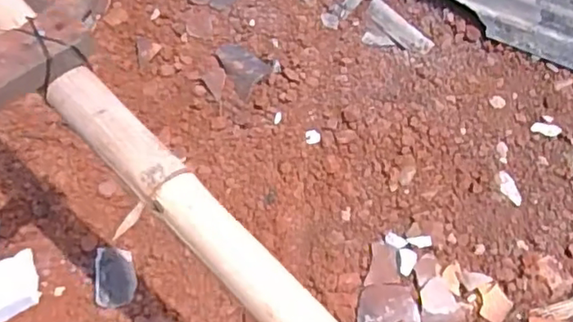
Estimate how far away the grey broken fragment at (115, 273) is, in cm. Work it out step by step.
Edge pixels: (114, 246), (114, 309)
Physical span ≈ 10.2 cm
Apparent span = 309 − 246 = 63 px
Focal length ≈ 590 px
Distance from the camera = focal length × physical span ÷ apparent span = 590 × 10.2 ÷ 63 = 95.5 cm
